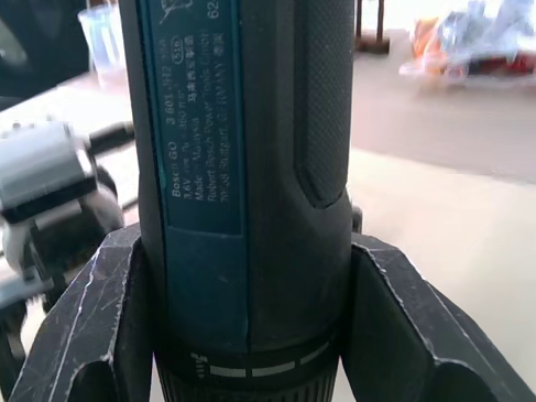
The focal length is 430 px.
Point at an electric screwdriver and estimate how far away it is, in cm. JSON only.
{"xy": [238, 12], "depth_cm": 5.6}
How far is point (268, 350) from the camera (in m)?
0.07
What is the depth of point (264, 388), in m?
0.07
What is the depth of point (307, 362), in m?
0.07
